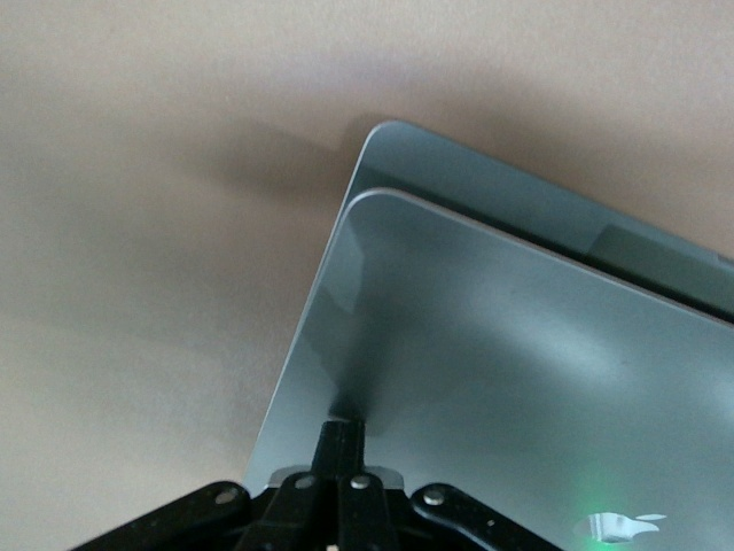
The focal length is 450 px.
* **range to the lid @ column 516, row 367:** 16 cm
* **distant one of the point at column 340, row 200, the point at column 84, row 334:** the point at column 84, row 334
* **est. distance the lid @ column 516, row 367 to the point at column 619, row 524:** 11 cm
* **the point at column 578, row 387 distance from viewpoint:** 17 cm
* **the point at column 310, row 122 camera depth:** 14 cm
